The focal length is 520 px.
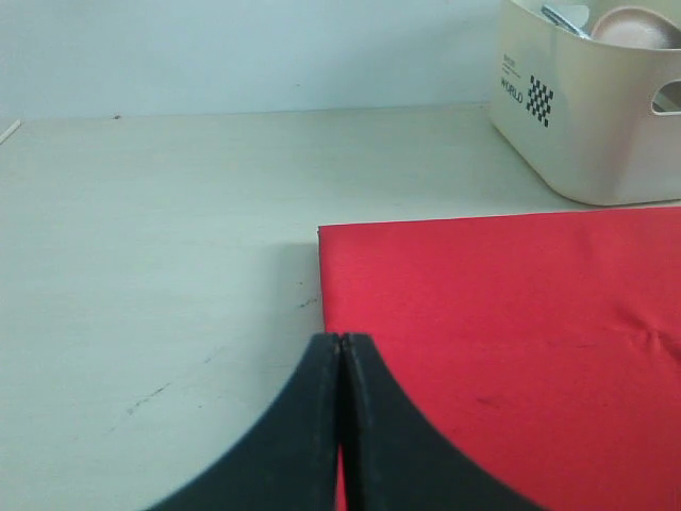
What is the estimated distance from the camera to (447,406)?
297mm

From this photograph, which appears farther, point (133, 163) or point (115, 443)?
point (133, 163)

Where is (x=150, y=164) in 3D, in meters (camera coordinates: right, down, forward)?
(-0.198, -0.071, 0.554)

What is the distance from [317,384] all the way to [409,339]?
0.254 meters

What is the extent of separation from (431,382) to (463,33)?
445mm

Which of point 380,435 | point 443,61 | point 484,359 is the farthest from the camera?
point 443,61

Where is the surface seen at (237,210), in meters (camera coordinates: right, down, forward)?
(-0.092, -0.020, 0.478)

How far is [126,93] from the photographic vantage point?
2.082 feet

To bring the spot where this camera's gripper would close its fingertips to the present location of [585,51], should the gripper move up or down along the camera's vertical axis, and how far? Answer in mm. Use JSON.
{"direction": "up", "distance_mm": 167}

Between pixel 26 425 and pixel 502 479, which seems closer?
pixel 502 479

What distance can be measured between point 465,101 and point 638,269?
34.2 cm

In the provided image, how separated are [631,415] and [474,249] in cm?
15.5

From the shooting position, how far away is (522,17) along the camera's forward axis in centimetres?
48.0

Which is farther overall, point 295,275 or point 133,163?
point 133,163

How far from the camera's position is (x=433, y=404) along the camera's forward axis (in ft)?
0.980

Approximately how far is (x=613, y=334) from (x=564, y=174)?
17.3 cm

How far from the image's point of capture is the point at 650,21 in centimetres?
46.6

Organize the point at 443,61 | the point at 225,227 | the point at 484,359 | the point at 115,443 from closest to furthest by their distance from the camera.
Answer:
the point at 115,443 < the point at 484,359 < the point at 225,227 < the point at 443,61

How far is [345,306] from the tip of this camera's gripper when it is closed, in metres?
0.240

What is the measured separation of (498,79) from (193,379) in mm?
432

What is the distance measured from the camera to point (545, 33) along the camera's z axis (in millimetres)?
447

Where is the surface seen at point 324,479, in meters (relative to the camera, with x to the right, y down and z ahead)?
(-0.002, 0.030, 0.065)

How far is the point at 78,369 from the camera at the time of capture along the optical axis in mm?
333

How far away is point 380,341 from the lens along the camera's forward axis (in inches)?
13.20

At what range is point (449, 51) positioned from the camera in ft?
2.037

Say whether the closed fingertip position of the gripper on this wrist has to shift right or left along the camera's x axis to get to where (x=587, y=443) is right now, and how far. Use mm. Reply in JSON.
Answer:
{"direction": "right", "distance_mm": 129}

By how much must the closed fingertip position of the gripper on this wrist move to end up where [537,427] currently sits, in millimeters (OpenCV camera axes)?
(106, 74, 166)
